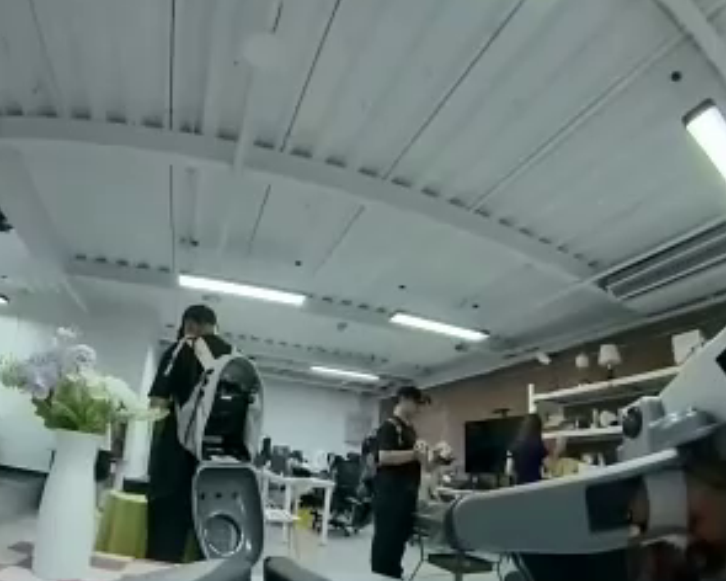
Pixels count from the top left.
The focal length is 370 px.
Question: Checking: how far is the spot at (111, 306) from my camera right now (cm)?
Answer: 380.4 cm, roughly.

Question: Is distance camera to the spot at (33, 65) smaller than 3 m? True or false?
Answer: True

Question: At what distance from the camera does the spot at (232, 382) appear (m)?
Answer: Close to 1.408 m.

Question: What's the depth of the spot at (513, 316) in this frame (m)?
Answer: Estimated at 4.546 m.

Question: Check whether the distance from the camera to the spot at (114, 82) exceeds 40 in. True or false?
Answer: True

